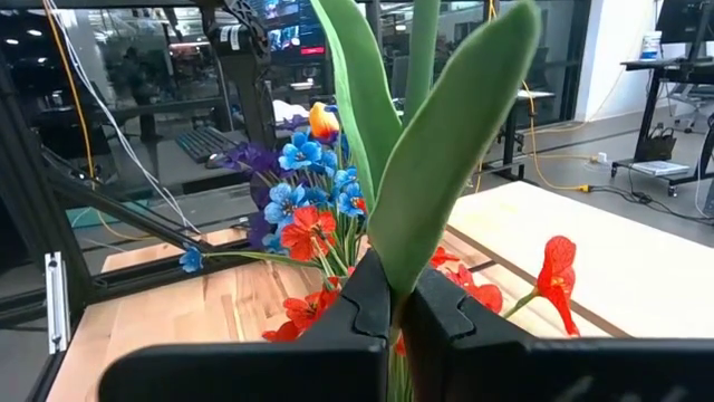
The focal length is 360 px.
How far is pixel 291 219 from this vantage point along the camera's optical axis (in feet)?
0.834

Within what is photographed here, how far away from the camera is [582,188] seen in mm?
3050

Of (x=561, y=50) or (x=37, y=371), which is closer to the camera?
(x=37, y=371)

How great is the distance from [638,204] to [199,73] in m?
3.809

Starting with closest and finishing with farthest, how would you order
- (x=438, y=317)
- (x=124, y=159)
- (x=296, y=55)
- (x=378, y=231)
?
(x=438, y=317) < (x=378, y=231) < (x=296, y=55) < (x=124, y=159)

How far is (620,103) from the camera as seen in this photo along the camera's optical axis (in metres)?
5.117

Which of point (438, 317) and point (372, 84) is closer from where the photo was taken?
point (438, 317)

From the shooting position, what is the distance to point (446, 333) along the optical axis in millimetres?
61

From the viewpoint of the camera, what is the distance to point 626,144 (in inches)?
160.43

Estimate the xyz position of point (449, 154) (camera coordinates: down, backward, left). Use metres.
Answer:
(-0.009, -0.072, -0.017)

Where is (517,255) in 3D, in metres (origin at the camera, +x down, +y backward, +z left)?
(0.060, -0.399, -0.170)

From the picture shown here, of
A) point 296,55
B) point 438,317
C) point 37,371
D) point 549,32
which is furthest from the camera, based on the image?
point 549,32

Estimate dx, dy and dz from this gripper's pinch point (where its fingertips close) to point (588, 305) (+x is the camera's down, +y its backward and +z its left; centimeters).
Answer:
(7.3, -20.5, -18.7)

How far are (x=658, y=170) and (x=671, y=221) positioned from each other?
67.7 centimetres

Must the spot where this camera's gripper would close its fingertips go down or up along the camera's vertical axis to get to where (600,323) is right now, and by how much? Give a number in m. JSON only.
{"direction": "down", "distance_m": 0.084}

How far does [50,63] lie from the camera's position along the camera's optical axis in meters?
2.717

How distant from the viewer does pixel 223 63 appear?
0.562m

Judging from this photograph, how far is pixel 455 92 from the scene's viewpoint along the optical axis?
67 mm

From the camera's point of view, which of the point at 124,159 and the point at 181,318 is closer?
the point at 181,318

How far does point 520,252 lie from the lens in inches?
15.79

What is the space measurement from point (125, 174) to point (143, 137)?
1.210ft

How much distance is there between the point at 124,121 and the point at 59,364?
10.584 feet

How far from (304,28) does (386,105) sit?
4.071 ft

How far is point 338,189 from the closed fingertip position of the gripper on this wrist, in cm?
20.3

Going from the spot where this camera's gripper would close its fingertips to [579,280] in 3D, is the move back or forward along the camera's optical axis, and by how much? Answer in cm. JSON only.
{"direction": "forward", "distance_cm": 23.7}

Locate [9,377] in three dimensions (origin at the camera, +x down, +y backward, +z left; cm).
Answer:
(23.3, -47.4, 46.8)

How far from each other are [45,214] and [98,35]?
3.145 metres
